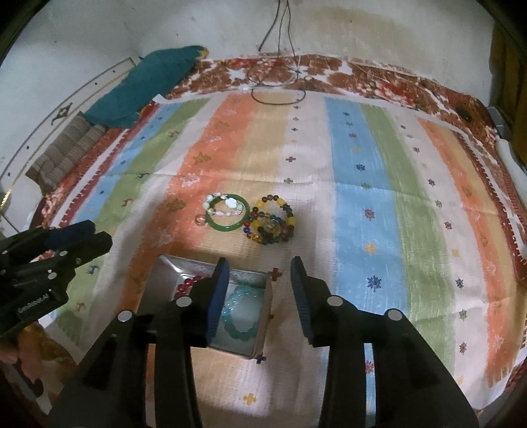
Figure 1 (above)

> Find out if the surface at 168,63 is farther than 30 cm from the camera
yep
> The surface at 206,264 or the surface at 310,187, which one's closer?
Should be the surface at 206,264.
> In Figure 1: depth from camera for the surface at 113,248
Looks like 29.9 cm.
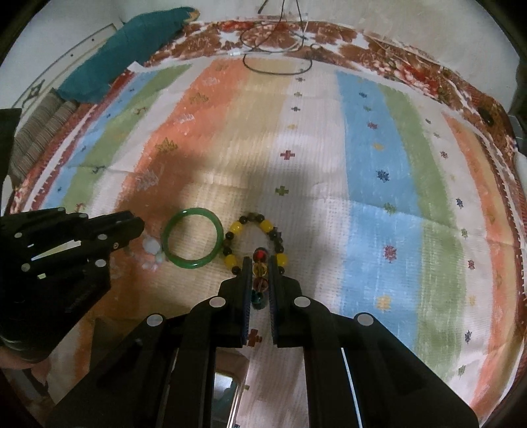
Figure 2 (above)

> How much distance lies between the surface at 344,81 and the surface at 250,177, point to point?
Straight line: 35.6 cm.
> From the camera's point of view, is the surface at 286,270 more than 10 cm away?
yep
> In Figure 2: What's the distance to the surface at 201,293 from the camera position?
Approximately 19.6 cm.
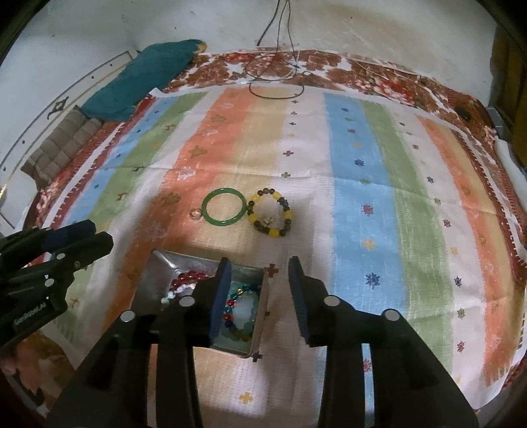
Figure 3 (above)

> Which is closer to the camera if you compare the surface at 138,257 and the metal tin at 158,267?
Going with the metal tin at 158,267.
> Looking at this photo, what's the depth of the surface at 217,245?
I'd estimate 28.7 cm.
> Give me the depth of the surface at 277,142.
It's about 40.4 cm away.
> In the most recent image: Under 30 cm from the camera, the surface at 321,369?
yep
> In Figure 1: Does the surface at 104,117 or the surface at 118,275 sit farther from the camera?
The more distant is the surface at 104,117.
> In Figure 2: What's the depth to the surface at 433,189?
About 24.3 cm.
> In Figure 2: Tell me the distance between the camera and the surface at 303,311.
Depth: 7.2 cm.
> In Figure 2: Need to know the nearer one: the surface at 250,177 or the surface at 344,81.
The surface at 250,177 is closer.
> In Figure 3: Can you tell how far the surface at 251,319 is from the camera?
That's 22.3 cm.
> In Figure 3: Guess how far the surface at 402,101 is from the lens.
Approximately 53.7 cm.
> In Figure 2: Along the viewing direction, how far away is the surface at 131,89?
About 40.6 cm from the camera.
